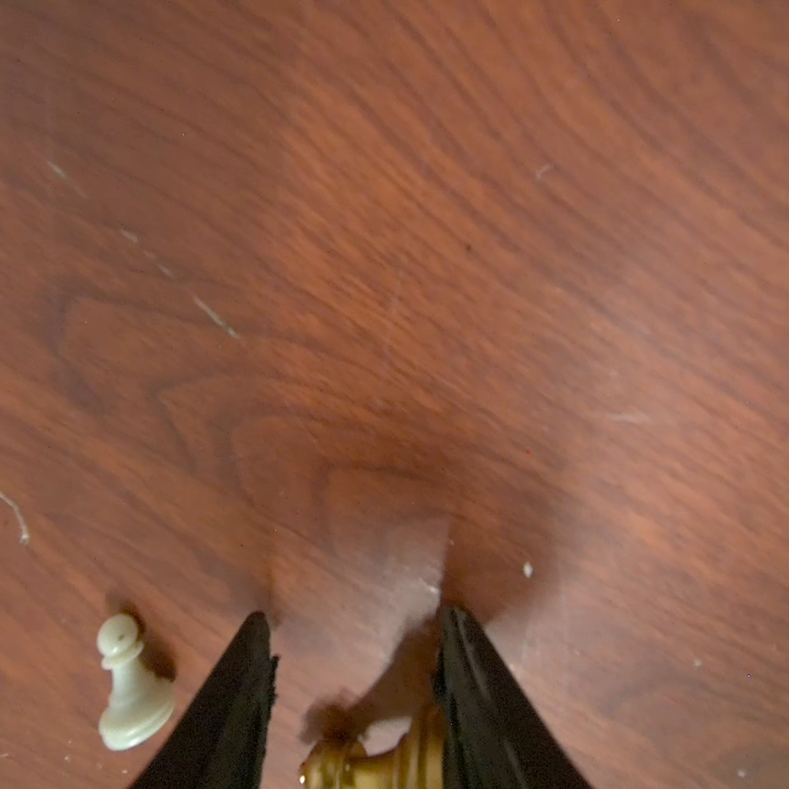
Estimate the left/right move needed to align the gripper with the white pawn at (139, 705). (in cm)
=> 5.0 to the left
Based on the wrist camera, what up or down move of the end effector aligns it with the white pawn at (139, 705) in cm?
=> 1.4 down
